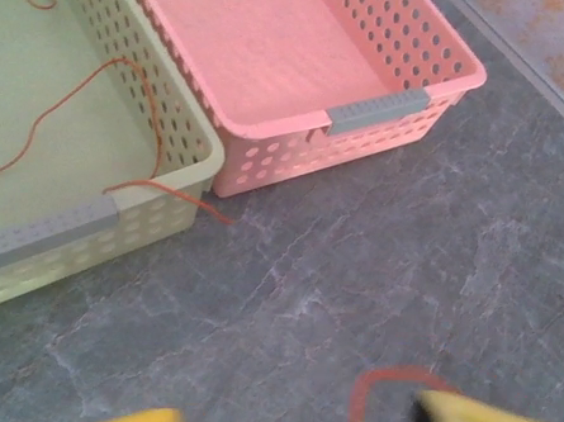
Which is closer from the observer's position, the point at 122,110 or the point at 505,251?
the point at 122,110

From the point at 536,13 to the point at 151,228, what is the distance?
1.758ft

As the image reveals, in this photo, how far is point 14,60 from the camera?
14.25 inches

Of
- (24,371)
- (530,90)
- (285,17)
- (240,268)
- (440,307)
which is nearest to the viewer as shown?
(24,371)

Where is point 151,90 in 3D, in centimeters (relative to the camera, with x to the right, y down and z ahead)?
(-8.2, -7.6, 31.9)

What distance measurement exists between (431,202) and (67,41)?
30.6 centimetres

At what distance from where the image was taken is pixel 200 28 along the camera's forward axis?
0.428 meters

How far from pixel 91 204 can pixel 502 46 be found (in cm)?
54.2

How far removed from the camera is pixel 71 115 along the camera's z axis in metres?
0.350

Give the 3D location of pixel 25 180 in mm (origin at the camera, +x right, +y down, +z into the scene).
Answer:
(-162, -19, 317)

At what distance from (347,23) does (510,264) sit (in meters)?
0.259

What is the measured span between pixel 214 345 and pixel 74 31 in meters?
0.266

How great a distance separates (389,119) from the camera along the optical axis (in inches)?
12.81

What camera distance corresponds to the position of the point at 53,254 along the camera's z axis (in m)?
0.255

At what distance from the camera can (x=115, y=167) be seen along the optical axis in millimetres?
337

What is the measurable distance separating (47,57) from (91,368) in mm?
232

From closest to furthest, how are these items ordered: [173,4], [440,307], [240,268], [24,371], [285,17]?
[24,371], [240,268], [440,307], [173,4], [285,17]

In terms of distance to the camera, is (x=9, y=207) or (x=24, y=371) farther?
(x=9, y=207)

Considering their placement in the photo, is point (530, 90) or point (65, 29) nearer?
point (65, 29)

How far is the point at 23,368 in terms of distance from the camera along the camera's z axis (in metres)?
0.264

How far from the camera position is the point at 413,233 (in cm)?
37.5

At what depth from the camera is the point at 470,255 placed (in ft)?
1.236

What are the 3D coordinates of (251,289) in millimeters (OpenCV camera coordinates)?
(-19, 51, 319)
